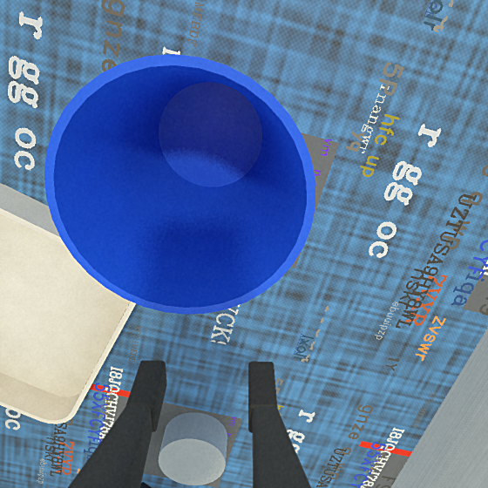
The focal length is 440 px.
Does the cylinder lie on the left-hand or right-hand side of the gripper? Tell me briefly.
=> Confirmed: left.
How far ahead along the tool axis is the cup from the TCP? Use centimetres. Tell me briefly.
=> 14.0 cm ahead.
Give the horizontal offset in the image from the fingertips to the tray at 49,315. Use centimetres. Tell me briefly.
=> Close to 12.2 cm left.
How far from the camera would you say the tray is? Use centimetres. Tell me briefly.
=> Close to 29.8 cm.
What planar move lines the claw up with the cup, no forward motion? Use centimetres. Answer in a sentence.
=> That's 2.6 cm left and 1.3 cm up.
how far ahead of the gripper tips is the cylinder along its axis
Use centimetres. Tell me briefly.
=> The cylinder: 13.0 cm.
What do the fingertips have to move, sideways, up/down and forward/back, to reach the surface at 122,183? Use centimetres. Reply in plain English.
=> 4.5 cm left, 2.7 cm up and 9.3 cm forward in the hand's frame.
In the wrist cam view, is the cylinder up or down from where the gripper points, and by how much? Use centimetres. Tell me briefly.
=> Target offset 18.2 cm down.
